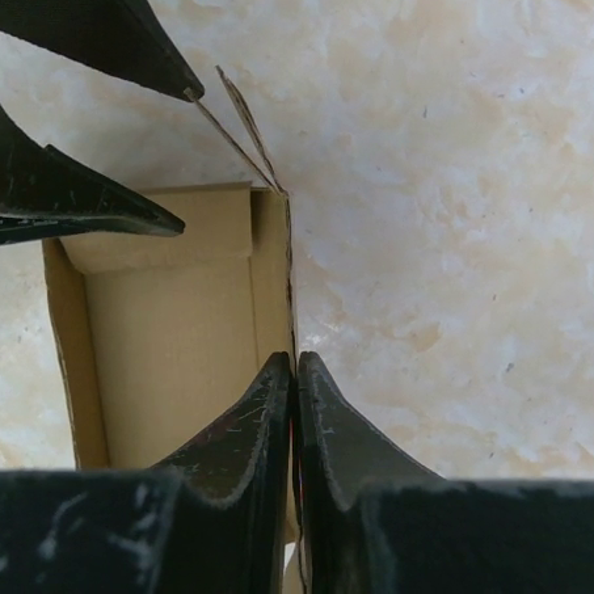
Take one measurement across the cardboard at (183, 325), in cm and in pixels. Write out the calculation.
True span ≈ 12.0 cm
Endpoints: (56, 340), (291, 313)
Span in the image = √((291 − 56)² + (340 − 313)²) = 237 px
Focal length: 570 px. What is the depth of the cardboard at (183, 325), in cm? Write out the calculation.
Distance = focal length × true span / span in the image = 570 × 12.0 / 237 = 28.9 cm
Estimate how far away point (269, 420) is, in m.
0.095
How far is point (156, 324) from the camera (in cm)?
30.4
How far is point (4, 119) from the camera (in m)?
0.114
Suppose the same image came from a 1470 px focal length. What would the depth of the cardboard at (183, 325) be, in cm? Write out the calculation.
Distance = focal length × true span / span in the image = 1470 × 12.0 / 237 = 74.4 cm
